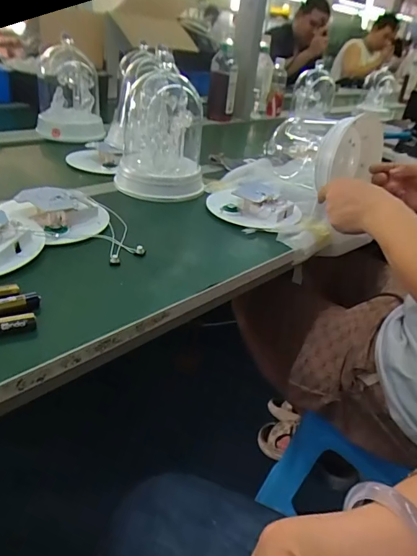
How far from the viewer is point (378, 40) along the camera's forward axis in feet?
7.530

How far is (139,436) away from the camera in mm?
1046

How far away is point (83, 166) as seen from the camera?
0.759 metres

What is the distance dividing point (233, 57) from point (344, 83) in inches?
47.32

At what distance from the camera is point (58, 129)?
0.858 meters

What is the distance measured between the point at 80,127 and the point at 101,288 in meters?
0.527

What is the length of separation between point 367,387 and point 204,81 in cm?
114.5

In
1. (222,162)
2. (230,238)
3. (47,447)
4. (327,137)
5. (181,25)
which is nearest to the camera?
(230,238)

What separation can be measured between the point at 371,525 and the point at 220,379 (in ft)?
2.787

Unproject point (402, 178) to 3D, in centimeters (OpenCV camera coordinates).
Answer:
(29.8, -15.3, 63.5)

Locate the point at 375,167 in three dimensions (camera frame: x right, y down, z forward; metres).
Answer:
(0.254, -0.168, 0.630)

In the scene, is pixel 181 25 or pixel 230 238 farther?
pixel 181 25

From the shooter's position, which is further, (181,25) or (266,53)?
(181,25)

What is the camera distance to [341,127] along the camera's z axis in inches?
25.99

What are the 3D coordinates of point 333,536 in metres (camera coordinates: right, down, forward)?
(0.064, 0.134, 0.214)

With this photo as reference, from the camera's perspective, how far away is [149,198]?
25.65 inches

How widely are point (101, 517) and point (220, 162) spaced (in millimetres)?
884

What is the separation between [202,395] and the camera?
1.063 metres

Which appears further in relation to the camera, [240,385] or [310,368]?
[240,385]

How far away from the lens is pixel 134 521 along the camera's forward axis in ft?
1.250

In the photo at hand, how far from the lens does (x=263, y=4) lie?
48.52 inches

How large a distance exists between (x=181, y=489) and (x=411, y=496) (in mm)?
226

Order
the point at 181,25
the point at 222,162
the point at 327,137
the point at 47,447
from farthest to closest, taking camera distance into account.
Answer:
1. the point at 181,25
2. the point at 47,447
3. the point at 222,162
4. the point at 327,137
